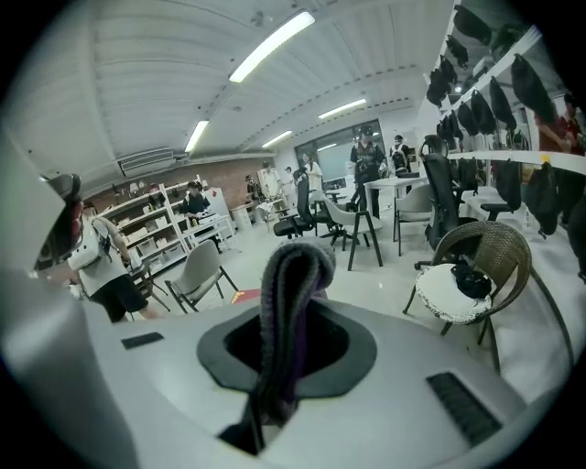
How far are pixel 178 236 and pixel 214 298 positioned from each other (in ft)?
7.856

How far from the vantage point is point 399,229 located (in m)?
1.279

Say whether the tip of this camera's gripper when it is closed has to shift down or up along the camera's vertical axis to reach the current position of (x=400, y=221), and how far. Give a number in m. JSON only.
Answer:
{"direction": "up", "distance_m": 0.137}

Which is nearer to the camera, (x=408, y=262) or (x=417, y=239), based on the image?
(x=408, y=262)

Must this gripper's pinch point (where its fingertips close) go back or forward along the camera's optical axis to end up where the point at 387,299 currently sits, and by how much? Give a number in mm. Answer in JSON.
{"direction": "forward", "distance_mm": 822}

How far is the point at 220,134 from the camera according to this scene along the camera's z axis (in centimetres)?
306.6

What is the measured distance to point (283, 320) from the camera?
0.073m

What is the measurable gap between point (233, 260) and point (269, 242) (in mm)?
821

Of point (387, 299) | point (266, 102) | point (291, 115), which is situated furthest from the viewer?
point (291, 115)

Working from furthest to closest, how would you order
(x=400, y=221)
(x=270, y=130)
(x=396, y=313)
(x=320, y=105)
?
(x=270, y=130)
(x=320, y=105)
(x=400, y=221)
(x=396, y=313)

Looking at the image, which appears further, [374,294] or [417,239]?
[417,239]

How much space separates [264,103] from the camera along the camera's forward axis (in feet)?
7.728

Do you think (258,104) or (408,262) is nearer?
(408,262)

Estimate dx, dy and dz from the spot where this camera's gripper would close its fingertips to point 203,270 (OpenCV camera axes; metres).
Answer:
(-0.643, 0.254, 0.786)

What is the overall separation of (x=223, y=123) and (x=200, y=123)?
103.6 cm

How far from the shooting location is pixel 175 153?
9.278ft

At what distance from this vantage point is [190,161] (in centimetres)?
324.8

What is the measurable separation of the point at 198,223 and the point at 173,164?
92.65 inches

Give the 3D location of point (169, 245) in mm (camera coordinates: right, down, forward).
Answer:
(-3117, 432, 2828)

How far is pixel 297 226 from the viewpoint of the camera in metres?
1.747

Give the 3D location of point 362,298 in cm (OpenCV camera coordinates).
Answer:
(59.9, 59.1, 103.3)

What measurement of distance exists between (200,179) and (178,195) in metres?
1.130

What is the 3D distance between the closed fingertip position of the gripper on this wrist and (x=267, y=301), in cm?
3.8

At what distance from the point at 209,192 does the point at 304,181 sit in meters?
3.109

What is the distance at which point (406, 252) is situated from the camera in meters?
1.328

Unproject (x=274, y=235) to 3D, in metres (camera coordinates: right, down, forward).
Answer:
(-0.409, 0.156, 3.135)

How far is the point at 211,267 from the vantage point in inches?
37.70
